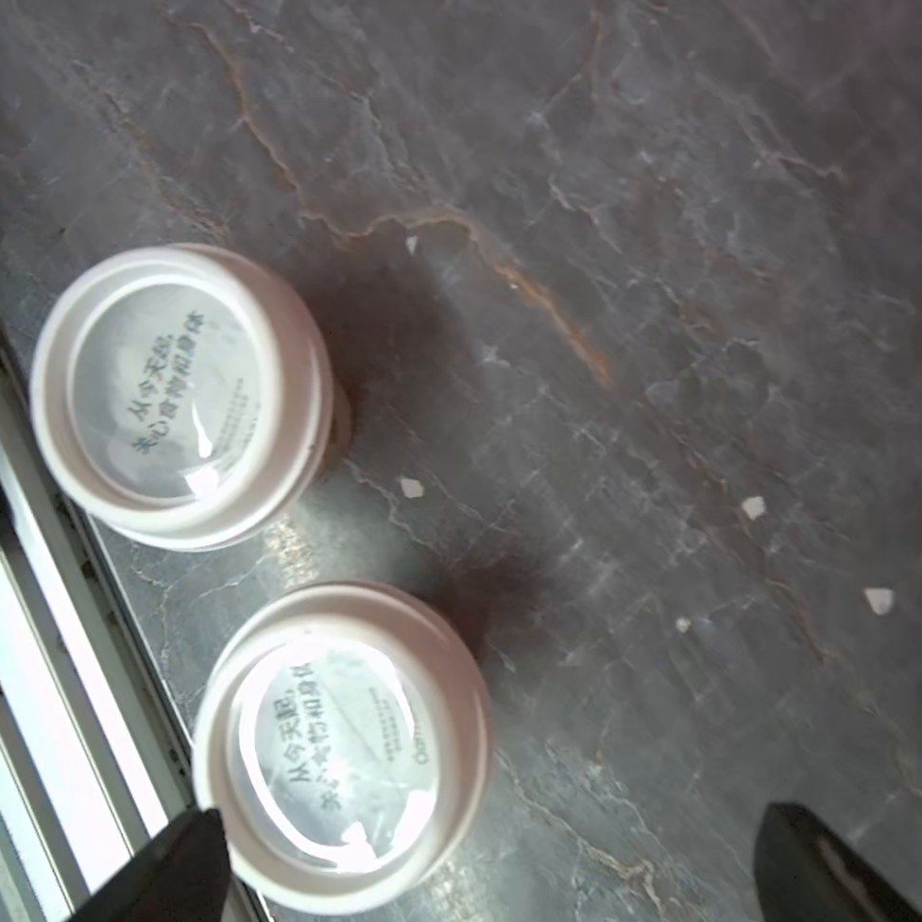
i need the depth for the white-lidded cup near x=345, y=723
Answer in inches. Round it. About 6 inches
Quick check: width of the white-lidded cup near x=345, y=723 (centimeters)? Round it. About 7 centimeters
